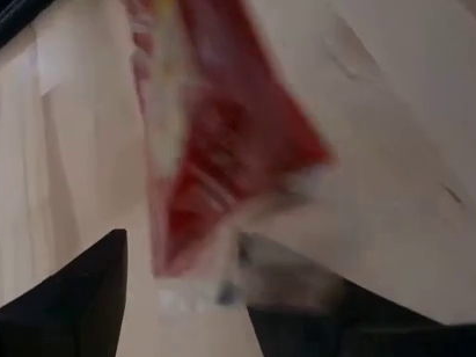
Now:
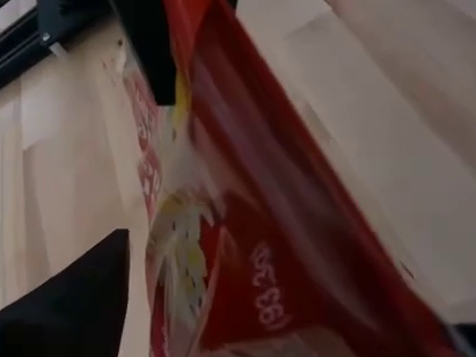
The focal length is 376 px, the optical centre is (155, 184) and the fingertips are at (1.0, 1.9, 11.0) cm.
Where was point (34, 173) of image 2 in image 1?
[54, 118]
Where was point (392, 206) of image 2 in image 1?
[435, 125]
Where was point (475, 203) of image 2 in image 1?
out of view
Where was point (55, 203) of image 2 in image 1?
[75, 147]
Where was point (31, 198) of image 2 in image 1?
[53, 144]
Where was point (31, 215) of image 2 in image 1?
[53, 160]
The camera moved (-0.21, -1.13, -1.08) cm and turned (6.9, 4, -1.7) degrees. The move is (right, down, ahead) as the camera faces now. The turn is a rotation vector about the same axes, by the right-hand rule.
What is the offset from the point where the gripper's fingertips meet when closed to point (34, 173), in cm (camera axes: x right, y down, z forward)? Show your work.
In image 1: (54, 118)
Lens distortion: small
With the camera's turn undone = (54, 118) rotated by (-6.9, -4, 1.7) degrees = (28, 160)
Parallax in y = 160 - 173 = -13 px
Pixels from centre = 160 - 184 = -24 px
Depth = (focal length · move down - pixels from centre · move ahead) / parallax = (376 · (-1.13) - (-24) · (-1.08)) / (-13) = (-424.88 - 25.92) / (-13) = -450.8 / (-13) = 34.7 cm
Right of the camera = (x - centre x) · depth / focal length = (34 - 155) · 34.7 / 376 = -11.2 cm
Down from the camera = (y - centre y) · depth / focal length = (173 - 184) · 34.7 / 376 = -1.0 cm
From the fingertips = (right, down, depth) - fingertips = (-11.2, -1.0, 34.7) - (1.0, 1.9, 11.0) = (-12.2, -2.9, 23.7) cm
Between the fingers? no
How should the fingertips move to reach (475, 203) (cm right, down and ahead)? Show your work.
In image 1: out of view, so can't triangulate
Depth by eye ≈ 17.1 cm
Right of the camera ≈ 14.7 cm
Down from the camera ≈ 0.9 cm
From the fingertips = (right, down, depth) - fingertips = (14.7, 0.9, 17.1) - (1.0, 1.9, 11.0) = (13.7, -1.0, 6.1) cm
Between the fingers? no
